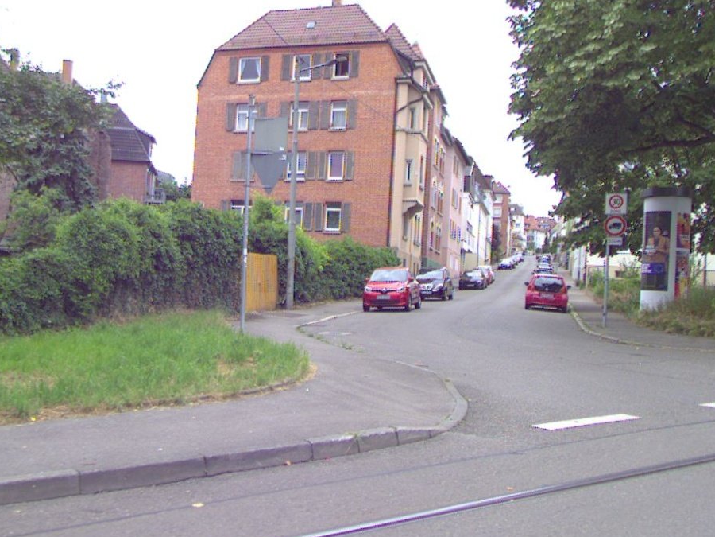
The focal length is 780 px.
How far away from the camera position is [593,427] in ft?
26.6

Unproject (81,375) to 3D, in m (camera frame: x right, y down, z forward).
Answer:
(-2.88, 1.08, 7.83)

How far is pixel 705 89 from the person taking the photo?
23.2 metres

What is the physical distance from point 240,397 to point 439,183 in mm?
65026

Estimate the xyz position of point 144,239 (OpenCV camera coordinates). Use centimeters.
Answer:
(-454, -59, 1620)

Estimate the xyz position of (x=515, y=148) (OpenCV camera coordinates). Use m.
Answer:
(4.77, -3.57, 25.52)

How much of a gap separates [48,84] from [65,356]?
499 centimetres

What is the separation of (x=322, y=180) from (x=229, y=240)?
27335mm

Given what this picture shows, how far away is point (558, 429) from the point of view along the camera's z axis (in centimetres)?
791

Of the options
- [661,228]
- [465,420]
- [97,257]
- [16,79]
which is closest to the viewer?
[465,420]

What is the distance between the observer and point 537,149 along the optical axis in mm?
23613

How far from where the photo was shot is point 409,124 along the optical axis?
4795cm

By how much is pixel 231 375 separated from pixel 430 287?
30.5m

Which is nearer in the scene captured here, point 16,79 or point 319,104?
point 16,79

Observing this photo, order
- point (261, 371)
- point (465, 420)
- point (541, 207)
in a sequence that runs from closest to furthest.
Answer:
point (465, 420)
point (261, 371)
point (541, 207)

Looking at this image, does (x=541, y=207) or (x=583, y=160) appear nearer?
(x=583, y=160)

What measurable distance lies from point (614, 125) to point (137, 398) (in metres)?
18.5

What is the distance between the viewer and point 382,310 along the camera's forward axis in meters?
25.0

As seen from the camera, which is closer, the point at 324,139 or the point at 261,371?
the point at 261,371

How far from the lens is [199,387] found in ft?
26.7

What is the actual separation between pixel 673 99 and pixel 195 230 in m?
15.8

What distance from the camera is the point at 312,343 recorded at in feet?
44.7

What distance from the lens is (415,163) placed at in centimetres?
4847
